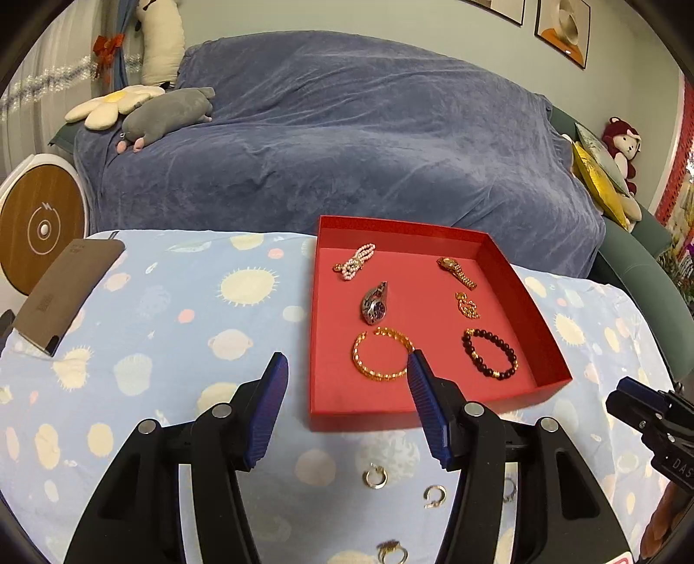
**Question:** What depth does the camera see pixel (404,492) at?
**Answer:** Looking through the camera, pixel (404,492) is about 15.7 centimetres away.

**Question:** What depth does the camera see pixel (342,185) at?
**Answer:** Looking through the camera, pixel (342,185) is about 71.3 centimetres away.

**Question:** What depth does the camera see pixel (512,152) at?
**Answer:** Looking through the camera, pixel (512,152) is about 92.3 centimetres away.

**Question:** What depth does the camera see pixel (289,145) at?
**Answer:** Looking through the camera, pixel (289,145) is about 69.9 centimetres away.

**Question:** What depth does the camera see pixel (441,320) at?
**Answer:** Looking through the camera, pixel (441,320) is about 28.5 centimetres away.

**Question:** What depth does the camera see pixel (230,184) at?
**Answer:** Looking through the camera, pixel (230,184) is about 69.3 centimetres away.

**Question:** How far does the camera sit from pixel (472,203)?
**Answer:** Measured from the camera, pixel (472,203) is 73.9 centimetres away.

